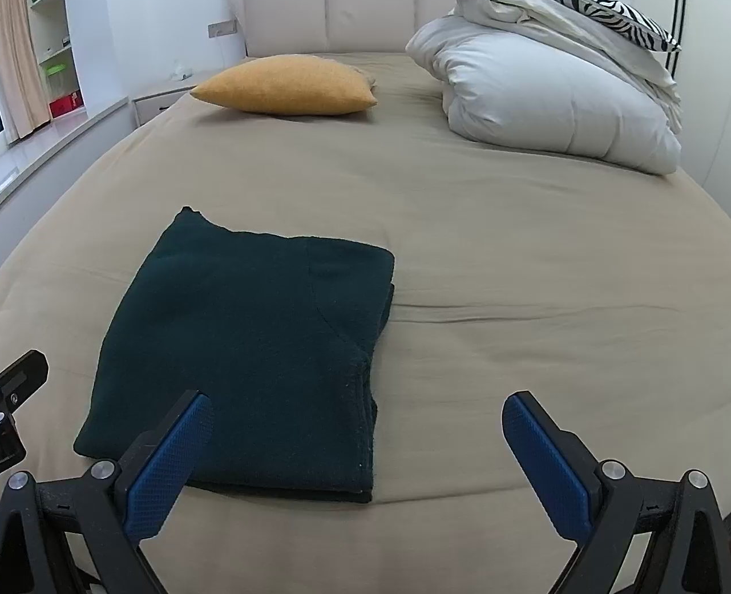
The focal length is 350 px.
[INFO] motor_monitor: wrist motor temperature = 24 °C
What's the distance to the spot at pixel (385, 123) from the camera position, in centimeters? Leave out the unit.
62.8

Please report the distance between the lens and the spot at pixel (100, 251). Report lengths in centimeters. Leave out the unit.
34.4

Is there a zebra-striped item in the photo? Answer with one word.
Yes

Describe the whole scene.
A bed with a beige sheet fills most of the view, with a folded dark green piece of fabric lying on it. A mustard-yellow pillow and a bundled white duvet are near the headboard. Black gripper fingers with blue pads show at the bottom, and a window ledge and shelves are on the left.

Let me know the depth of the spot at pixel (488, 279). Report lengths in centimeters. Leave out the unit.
32.4

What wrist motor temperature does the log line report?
The log reports a wrist motor temperature of 24 °C.

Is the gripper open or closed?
The gripper is open.

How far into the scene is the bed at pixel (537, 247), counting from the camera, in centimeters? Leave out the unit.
36.5

